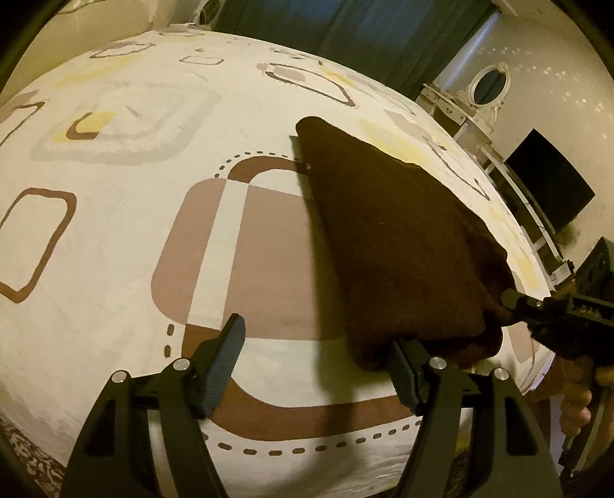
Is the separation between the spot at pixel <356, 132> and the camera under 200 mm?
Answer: No.
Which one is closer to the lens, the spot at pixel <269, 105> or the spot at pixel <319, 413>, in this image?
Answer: spot at pixel <319, 413>
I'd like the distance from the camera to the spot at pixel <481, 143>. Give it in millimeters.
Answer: 1741
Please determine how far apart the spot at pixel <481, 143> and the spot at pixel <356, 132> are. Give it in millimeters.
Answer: 2409
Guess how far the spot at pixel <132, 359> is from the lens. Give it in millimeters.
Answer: 82
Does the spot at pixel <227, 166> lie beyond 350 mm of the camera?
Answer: No.
